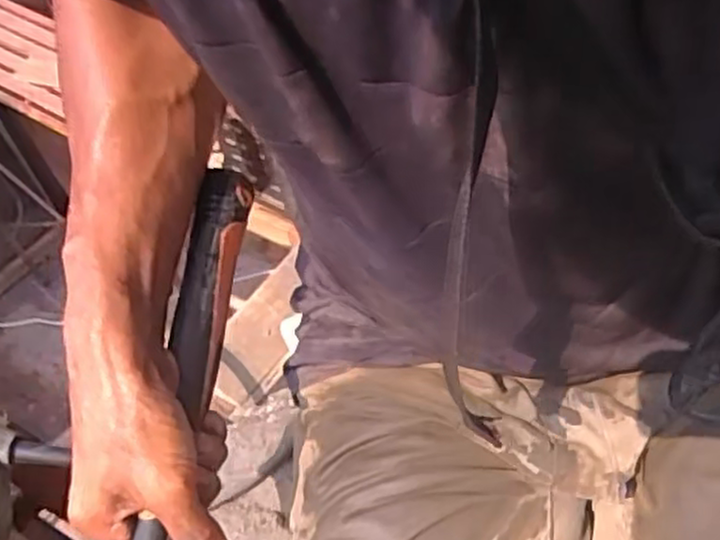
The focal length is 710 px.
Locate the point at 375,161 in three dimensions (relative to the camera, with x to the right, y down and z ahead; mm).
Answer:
(8, -41, 296)

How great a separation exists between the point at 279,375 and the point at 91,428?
0.312 metres

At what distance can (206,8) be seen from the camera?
270mm

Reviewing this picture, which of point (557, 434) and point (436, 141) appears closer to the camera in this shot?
point (436, 141)

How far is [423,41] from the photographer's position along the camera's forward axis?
241mm

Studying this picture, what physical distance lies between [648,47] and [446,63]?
68 millimetres

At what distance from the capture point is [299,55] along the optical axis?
26.6 cm

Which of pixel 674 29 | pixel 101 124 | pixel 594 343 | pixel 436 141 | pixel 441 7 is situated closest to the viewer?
pixel 674 29

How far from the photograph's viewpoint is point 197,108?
45.8 centimetres

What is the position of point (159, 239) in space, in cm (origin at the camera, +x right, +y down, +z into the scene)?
(-10.8, -1.3, 42.8)

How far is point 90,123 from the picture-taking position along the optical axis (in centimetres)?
42.9

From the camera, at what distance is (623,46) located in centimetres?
19.5

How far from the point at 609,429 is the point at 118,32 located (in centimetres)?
34.6

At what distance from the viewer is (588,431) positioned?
1.290ft

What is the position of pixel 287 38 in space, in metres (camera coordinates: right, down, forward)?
(-0.021, -0.074, 0.260)

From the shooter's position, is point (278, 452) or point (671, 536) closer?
point (671, 536)

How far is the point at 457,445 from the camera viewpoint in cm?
42.7

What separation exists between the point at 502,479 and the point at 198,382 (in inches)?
7.51

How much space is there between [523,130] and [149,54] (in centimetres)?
26.0

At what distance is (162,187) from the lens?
0.434 metres

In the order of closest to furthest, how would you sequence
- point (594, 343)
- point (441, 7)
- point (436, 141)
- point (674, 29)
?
point (674, 29) < point (441, 7) < point (436, 141) < point (594, 343)

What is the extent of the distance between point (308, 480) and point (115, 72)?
0.828ft

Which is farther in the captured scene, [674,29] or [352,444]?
[352,444]
